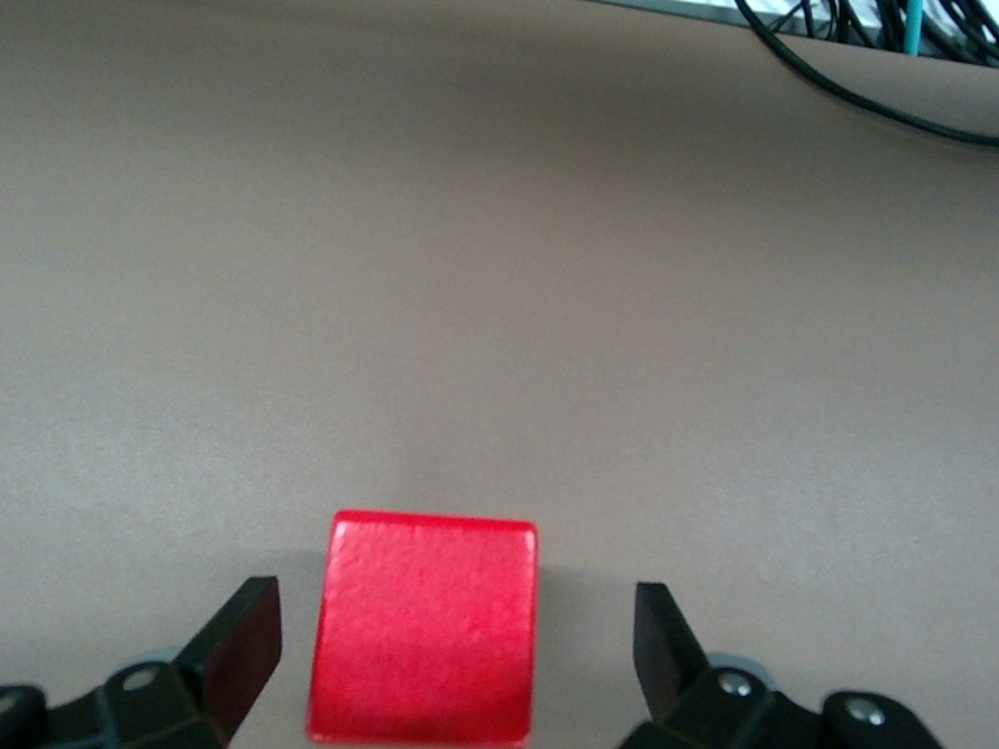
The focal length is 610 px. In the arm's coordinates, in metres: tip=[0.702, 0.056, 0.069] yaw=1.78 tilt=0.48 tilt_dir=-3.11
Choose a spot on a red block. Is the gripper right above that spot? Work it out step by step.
Red block: pixel (425, 638)
Where the gripper would land: (463, 596)
Error right in the image ≈ -0.009 m
Error up in the image ≈ -0.009 m
Image right, in the arm's axes = (cos(yaw), sin(yaw)) = (cos(1.78), sin(1.78)) = (-0.208, 0.978)
Image up, in the arm's axes = (-sin(yaw), cos(yaw)) = (-0.978, -0.208)
Move = error right × image right + error up × image up = -0.009 × (-0.208, 0.978) + (-0.009) × (-0.978, -0.208) = (0.011, -0.007) m
Target = tip + move = (0.702, 0.056) + (0.011, -0.007) = (0.713, 0.049) m
Distance to move = √(0.011² + (-0.007)²) = 0.013 m
Lined up (within 0.02 m)? 0.013 < 0.02, so yes
